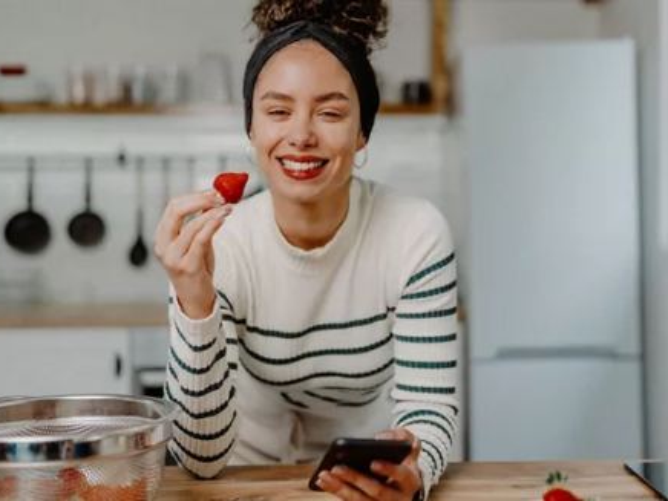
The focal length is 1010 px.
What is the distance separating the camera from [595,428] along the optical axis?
9.97 feet

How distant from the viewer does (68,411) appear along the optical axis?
1045 millimetres

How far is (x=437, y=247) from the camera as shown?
4.53ft

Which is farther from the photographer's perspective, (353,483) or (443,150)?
(443,150)

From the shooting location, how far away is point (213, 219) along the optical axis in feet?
3.52

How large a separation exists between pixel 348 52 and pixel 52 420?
0.57 meters

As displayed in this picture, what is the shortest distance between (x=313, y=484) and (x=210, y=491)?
0.17 meters

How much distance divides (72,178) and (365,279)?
2.39m

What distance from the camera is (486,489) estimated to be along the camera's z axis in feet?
3.81

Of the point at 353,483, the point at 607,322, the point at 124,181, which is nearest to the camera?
the point at 353,483

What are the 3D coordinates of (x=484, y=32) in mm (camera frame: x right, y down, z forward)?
(534, -770, 3591)

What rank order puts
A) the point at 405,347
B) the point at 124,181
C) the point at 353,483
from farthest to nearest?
the point at 124,181, the point at 405,347, the point at 353,483

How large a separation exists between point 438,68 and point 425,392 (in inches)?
89.4

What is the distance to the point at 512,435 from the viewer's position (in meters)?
3.04

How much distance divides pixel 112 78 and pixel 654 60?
5.77ft

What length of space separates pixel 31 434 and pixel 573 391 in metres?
2.28

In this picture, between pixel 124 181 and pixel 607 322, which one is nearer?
pixel 607 322

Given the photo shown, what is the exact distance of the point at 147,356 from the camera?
9.95ft

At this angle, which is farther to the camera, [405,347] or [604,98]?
[604,98]

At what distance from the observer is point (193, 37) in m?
3.57

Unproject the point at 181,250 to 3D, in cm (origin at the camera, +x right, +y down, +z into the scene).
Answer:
(-16, 0, 109)

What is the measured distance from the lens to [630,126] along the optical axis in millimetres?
2998

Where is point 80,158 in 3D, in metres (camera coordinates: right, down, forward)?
(-0.90, -0.33, 3.58)
